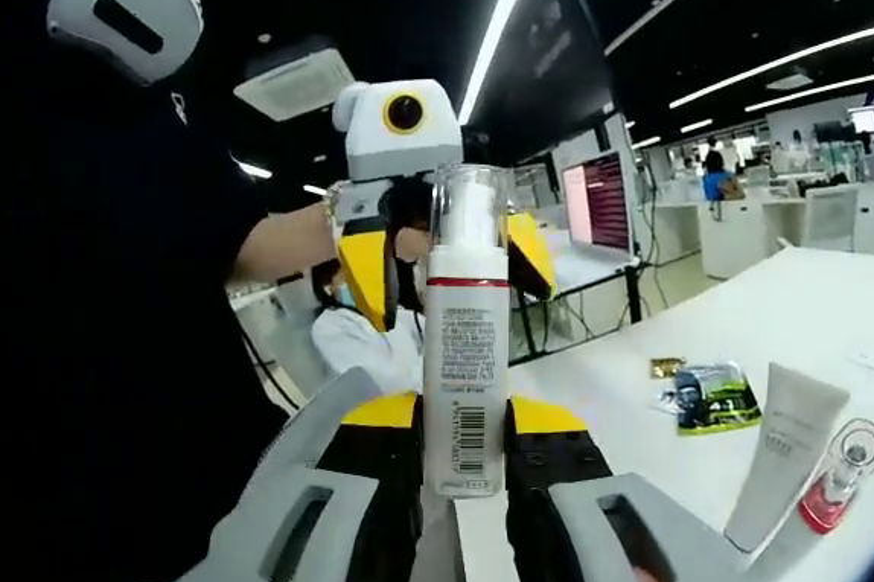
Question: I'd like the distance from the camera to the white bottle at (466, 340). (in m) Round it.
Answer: around 0.10 meters

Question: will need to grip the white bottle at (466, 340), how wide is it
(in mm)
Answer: around 26 millimeters

